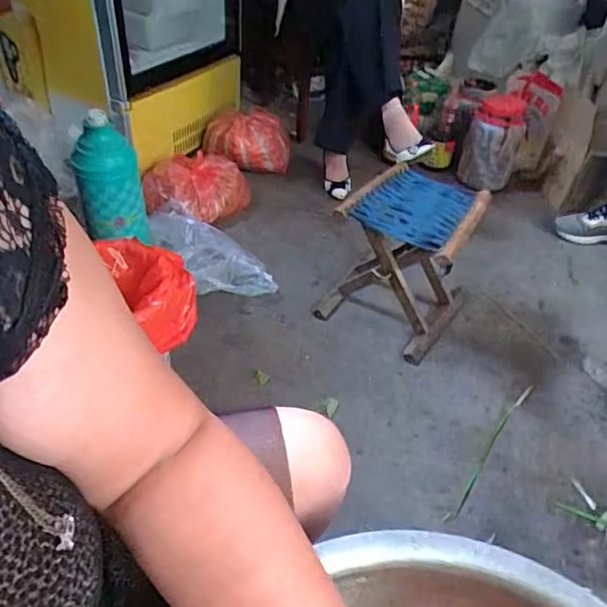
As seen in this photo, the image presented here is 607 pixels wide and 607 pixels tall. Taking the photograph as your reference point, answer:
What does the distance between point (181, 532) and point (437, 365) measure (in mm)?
951

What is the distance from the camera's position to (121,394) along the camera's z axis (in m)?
0.27

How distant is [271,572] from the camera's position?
0.974ft

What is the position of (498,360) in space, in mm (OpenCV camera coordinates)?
(434, 127, 1182)

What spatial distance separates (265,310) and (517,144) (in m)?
1.02

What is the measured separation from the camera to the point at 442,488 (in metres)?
1.02

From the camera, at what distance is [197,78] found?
1.65 metres

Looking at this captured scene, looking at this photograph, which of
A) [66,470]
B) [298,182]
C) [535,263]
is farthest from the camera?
[298,182]

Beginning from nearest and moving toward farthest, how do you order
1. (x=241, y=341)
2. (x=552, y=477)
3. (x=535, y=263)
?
(x=552, y=477), (x=241, y=341), (x=535, y=263)

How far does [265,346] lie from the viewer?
1183 mm

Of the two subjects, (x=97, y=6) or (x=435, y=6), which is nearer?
(x=97, y=6)

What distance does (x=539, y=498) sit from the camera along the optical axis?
3.262 feet

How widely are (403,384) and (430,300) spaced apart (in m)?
0.28

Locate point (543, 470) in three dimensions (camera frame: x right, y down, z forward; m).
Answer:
(0.462, 0.322, 1.021)

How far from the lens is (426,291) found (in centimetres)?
128.8

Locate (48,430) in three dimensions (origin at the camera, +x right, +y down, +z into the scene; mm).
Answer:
(-118, 59, 247)

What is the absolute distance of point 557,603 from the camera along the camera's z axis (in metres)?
0.42

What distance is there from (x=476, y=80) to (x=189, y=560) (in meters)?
1.76

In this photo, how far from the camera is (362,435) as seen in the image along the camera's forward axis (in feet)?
3.45

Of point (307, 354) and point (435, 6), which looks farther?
point (435, 6)

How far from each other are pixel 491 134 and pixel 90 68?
1.12 m

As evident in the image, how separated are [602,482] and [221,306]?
0.86m

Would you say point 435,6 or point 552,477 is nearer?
point 552,477
